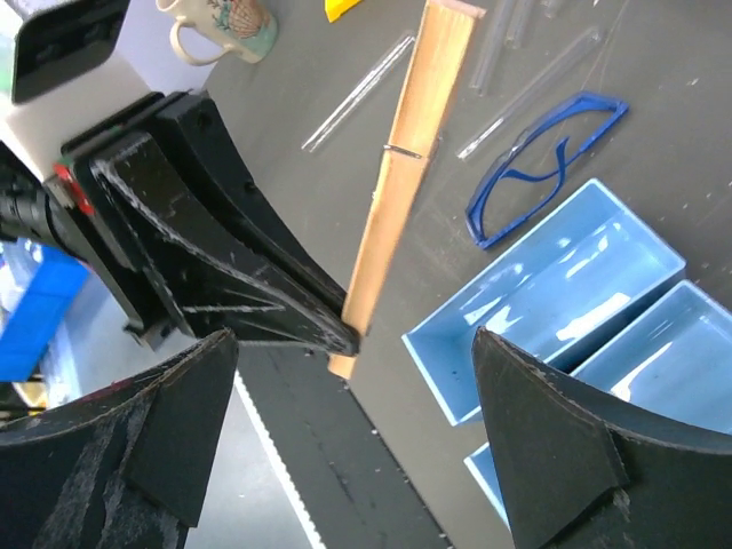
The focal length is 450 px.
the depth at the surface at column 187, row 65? 0.759 m
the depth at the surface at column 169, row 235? 0.165 m
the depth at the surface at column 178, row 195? 0.166 m
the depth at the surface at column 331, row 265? 0.494 m
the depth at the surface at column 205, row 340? 0.128 m
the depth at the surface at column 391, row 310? 0.434 m
